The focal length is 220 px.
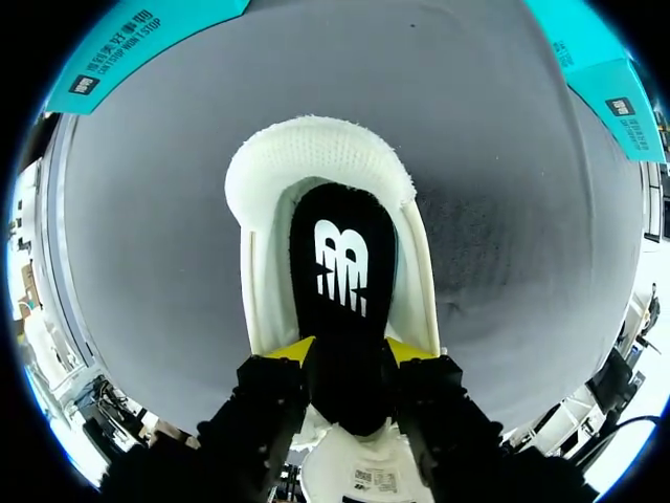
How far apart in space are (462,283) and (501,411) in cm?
29.8

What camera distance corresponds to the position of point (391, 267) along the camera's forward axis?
0.112m

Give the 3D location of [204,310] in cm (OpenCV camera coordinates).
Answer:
(-14.1, 5.1, 17.2)

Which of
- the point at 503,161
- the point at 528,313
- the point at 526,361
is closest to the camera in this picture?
the point at 503,161

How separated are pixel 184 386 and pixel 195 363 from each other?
0.078 metres

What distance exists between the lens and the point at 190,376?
198 mm

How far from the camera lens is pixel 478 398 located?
21.9 cm

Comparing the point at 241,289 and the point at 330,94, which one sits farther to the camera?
the point at 241,289

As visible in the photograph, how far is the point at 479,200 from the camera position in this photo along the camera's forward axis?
0.154 meters

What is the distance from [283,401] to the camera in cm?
6.1

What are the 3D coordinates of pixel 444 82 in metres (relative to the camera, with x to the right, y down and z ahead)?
(0.077, -0.145, 0.127)

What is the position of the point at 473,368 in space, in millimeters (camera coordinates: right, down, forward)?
(140, 126, 201)

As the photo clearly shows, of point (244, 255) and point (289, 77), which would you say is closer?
point (244, 255)

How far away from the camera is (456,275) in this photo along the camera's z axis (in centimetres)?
17.0

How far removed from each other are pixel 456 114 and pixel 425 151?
4.8cm

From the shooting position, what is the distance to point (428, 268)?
0.264 ft

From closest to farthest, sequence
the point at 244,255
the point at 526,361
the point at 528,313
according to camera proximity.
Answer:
1. the point at 244,255
2. the point at 528,313
3. the point at 526,361

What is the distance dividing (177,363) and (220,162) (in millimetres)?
249

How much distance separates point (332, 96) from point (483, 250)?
174 mm

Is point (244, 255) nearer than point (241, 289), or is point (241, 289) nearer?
point (244, 255)

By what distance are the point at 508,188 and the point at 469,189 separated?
4.5 centimetres

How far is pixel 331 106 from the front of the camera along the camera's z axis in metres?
0.133

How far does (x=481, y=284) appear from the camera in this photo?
6.81 inches
